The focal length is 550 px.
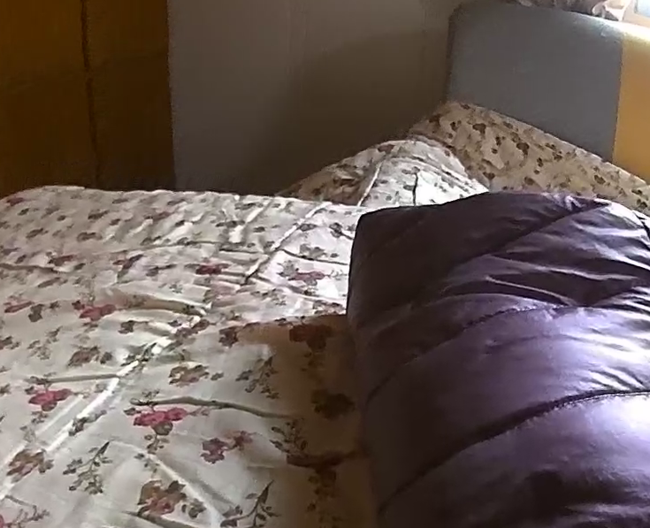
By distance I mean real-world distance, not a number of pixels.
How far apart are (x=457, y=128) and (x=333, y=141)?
56.7cm

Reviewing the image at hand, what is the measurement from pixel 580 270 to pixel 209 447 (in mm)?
218

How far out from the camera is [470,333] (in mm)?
240

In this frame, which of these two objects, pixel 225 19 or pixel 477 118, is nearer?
pixel 477 118

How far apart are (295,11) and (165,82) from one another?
50.6 centimetres

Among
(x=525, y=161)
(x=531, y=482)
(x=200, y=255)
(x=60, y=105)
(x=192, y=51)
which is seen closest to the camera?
(x=531, y=482)

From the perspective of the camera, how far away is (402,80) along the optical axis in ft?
4.850

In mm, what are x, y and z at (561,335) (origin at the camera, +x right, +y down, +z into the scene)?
(102, 28, 221)

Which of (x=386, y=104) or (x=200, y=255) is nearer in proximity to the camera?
(x=200, y=255)

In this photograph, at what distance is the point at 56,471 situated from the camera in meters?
0.261

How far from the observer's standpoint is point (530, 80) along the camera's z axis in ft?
3.528

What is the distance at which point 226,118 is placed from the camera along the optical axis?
1731 millimetres

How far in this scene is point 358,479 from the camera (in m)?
0.255

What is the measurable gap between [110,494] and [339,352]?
174 millimetres

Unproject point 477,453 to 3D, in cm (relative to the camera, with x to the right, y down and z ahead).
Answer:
(5.5, 6.6, 18.2)

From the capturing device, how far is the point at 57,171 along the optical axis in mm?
1348

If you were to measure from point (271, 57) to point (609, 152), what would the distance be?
3.335ft

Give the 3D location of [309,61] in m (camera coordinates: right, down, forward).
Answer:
(-0.050, -0.613, 1.561)

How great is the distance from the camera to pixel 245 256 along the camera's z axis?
50.7 cm

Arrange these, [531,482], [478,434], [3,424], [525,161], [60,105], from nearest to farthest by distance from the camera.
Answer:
[531,482] → [478,434] → [3,424] → [525,161] → [60,105]

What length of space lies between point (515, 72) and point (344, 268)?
0.830m

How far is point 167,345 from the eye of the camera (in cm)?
38.0

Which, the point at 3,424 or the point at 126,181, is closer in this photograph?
the point at 3,424
